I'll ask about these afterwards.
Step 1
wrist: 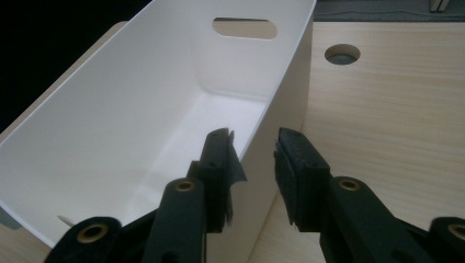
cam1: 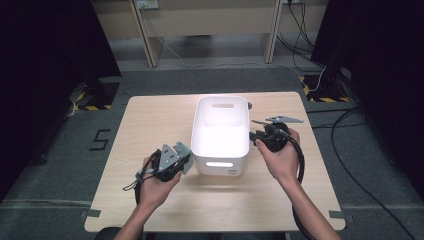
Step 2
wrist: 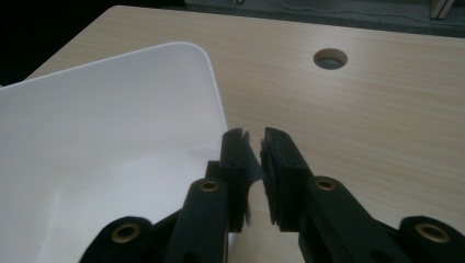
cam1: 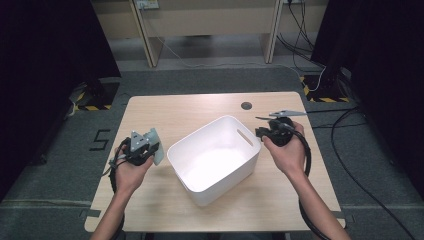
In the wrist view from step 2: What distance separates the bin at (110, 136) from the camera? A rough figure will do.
It's about 279 mm away.
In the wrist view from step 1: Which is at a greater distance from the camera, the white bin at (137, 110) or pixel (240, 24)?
Pixel (240, 24), by depth.
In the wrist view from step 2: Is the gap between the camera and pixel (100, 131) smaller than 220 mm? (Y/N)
N
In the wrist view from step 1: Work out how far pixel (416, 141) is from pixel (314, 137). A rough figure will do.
approx 106 mm
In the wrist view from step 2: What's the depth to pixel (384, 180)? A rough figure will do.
Estimated at 252 mm.
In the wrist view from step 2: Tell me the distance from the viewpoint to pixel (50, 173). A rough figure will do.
It's roughly 283 mm from the lens.
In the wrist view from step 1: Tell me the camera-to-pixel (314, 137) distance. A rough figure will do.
About 287 mm.
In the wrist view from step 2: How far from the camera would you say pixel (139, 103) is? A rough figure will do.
Looks like 256 mm.
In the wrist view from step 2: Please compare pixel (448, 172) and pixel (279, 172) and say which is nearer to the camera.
It looks like pixel (279, 172) is nearer.
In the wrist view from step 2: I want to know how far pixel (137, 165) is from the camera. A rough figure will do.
Close to 303 mm.
